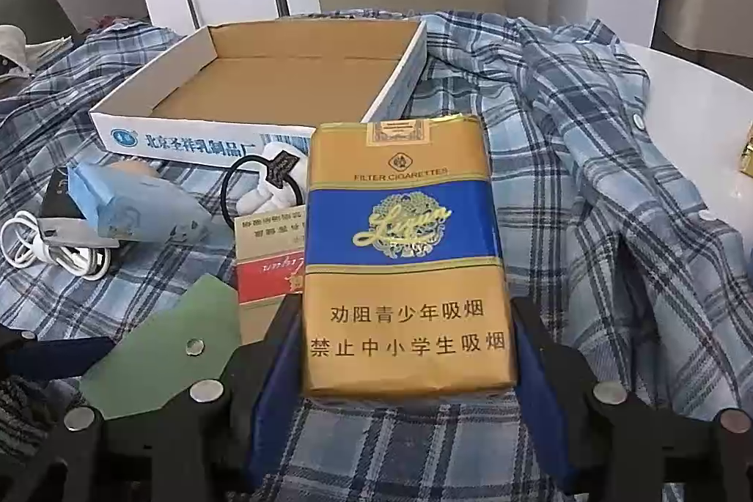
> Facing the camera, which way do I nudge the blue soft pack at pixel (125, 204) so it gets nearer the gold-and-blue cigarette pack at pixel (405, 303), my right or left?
left
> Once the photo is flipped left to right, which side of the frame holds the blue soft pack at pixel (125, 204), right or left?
right
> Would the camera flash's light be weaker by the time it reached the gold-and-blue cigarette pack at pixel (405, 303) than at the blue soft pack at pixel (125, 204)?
no
